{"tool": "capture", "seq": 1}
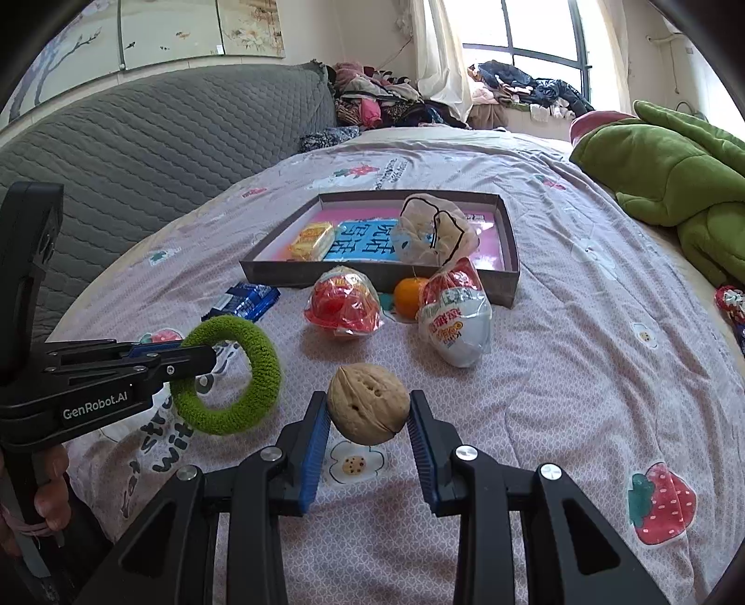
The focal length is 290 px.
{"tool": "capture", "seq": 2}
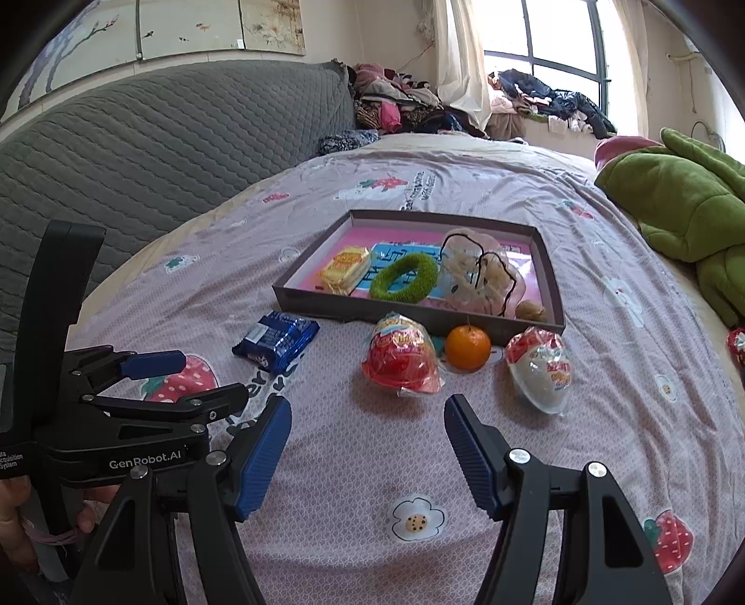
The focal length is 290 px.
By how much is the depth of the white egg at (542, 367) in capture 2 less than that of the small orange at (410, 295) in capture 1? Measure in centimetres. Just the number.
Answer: 6.0
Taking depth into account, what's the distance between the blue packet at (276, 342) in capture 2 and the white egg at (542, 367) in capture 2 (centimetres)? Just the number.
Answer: 21.3
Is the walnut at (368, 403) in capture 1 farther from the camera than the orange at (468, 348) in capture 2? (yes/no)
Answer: No.
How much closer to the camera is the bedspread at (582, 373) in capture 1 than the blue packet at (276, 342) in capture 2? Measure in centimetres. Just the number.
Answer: 7.7
